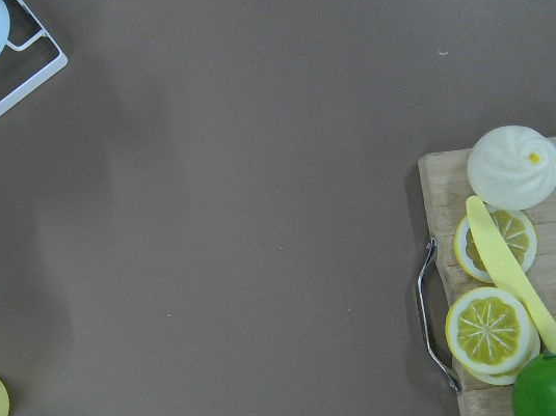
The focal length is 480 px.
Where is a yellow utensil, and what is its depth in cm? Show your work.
Position in the image: (506, 273)
Edges: (495, 284), (520, 269)
Span in pixels = √((520 − 495)² + (284 − 269)²) = 29 px
Real span ≈ 2.1 cm
Distance = focal length × real span / span in pixels = 480 × 2.1 / 29 = 34.8 cm
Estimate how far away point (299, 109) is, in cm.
37.8
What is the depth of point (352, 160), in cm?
37.4
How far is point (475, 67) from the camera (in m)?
0.376
